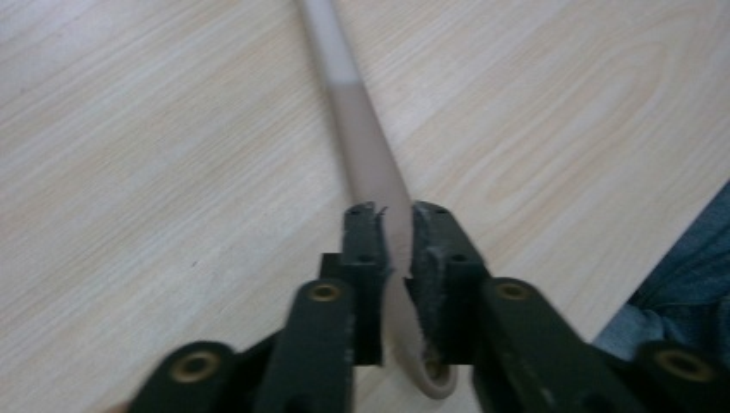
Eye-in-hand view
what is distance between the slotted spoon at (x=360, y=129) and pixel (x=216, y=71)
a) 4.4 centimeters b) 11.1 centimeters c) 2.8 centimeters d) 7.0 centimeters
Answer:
d
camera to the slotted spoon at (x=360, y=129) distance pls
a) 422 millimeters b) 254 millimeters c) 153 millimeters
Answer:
c
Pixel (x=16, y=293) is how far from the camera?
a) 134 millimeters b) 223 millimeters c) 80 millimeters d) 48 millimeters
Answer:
a
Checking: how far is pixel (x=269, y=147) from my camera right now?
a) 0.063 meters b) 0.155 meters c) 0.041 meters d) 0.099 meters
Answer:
b
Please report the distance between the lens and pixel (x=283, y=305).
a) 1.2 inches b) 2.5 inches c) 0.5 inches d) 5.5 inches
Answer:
d
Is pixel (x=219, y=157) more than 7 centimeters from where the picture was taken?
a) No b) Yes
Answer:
b
